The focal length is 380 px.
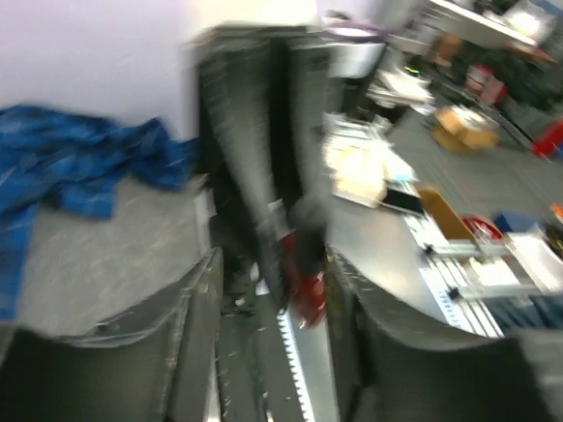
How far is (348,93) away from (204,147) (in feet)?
1.244

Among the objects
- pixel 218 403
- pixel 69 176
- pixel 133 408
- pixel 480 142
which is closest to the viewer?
pixel 133 408

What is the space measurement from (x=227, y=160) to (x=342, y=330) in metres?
0.107

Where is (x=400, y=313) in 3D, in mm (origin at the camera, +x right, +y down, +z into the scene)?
(26, 23, 84)

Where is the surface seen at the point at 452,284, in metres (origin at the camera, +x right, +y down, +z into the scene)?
(0.373, 0.159, 0.830)

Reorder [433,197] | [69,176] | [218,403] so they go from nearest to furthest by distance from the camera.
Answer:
[218,403]
[69,176]
[433,197]

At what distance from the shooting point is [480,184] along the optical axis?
9.530 feet

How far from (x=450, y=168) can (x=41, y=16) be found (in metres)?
2.868

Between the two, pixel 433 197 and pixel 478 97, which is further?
pixel 478 97

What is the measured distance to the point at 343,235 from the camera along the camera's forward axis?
825 millimetres

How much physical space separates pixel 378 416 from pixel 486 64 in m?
4.315

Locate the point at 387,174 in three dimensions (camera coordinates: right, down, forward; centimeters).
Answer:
(27.7, -9.5, 99.4)

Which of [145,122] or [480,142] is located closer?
[145,122]

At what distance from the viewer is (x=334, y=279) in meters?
0.118

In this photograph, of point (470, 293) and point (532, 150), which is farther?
point (532, 150)

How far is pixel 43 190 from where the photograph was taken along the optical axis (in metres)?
0.595

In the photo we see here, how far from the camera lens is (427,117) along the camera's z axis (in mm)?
3392

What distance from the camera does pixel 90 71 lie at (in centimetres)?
67.2

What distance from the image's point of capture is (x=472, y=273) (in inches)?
34.50

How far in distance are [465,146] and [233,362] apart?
3.116m

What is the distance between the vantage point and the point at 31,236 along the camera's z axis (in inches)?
23.20

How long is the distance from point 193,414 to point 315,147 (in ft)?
0.414

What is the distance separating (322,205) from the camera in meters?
0.179
